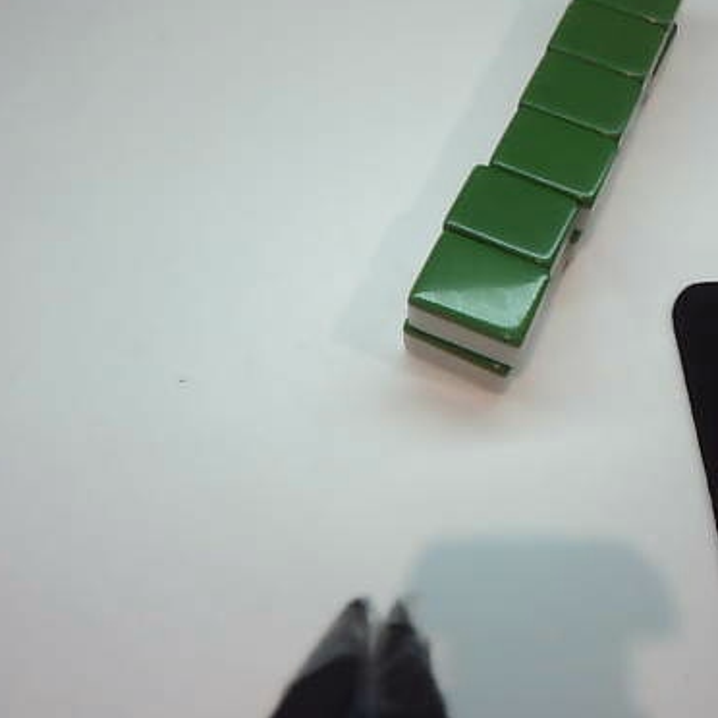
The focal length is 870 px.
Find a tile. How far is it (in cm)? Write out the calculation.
Pixel: (603, 35)
Opposite edges: (562, 21), (661, 54)
Span in pixels = √((661 - 562)² + (54 - 21)²) = 104 px
Real span ≈ 4.4 cm
Depth = focal length · real span / span in pixels = 870 · 4.4 / 104 = 36.8 cm
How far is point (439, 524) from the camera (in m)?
0.311
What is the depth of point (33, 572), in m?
0.299
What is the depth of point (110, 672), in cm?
28.4
